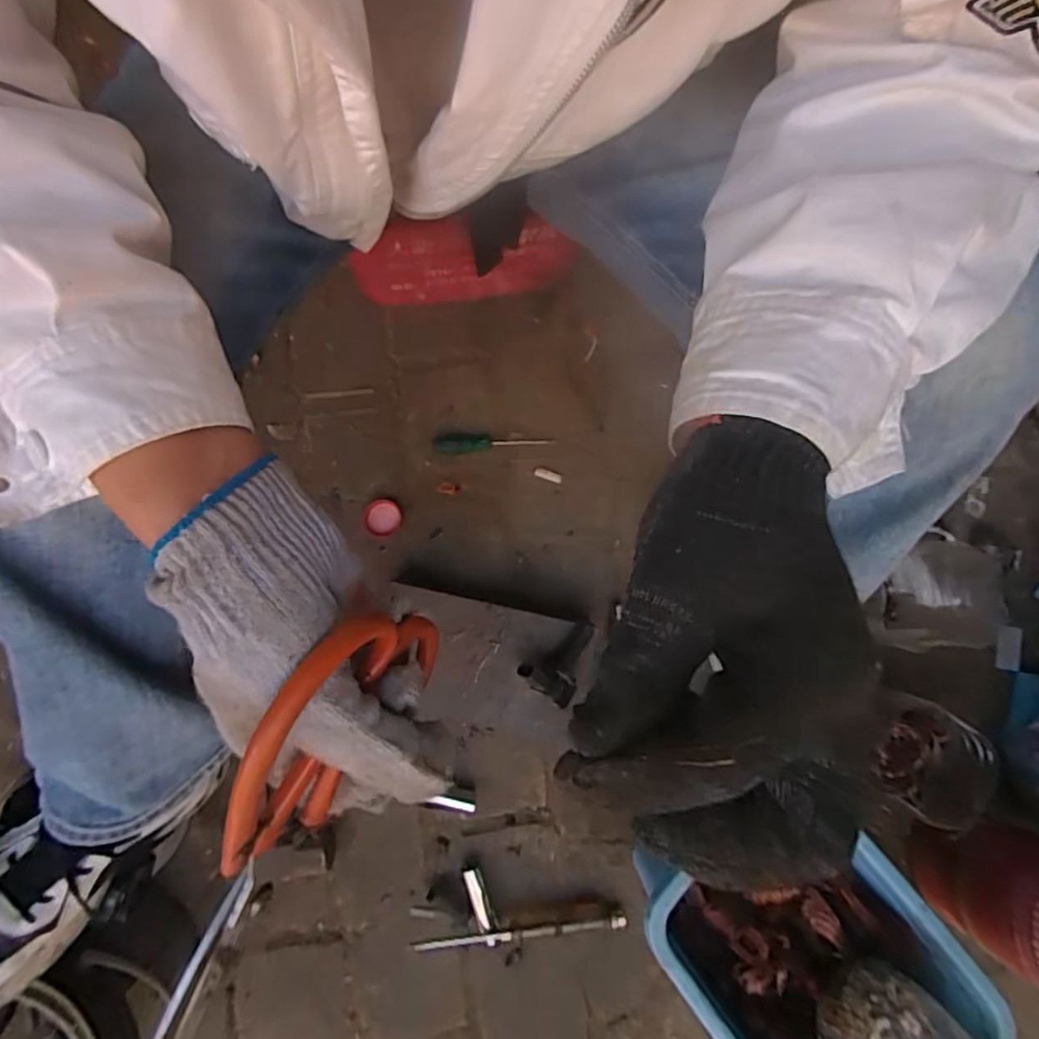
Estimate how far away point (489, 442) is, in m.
0.726
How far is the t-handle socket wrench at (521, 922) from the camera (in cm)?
61.3
